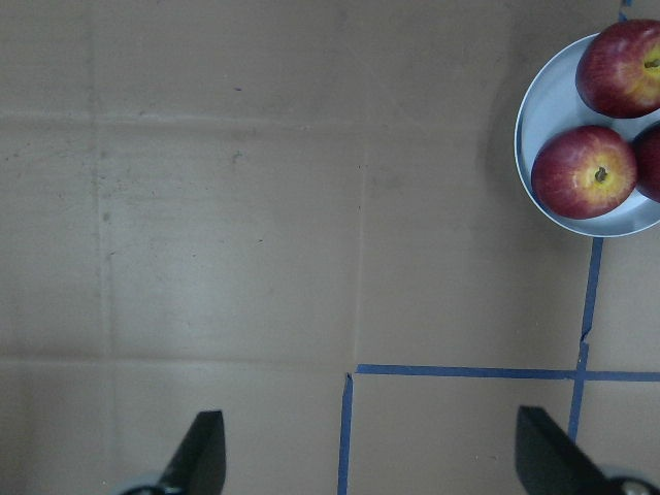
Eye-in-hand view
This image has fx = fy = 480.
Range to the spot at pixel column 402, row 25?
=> 43 centimetres
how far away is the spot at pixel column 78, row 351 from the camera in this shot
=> 48 centimetres
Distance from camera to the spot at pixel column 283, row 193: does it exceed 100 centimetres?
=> no
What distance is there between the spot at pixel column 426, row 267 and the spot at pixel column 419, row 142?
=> 12 centimetres
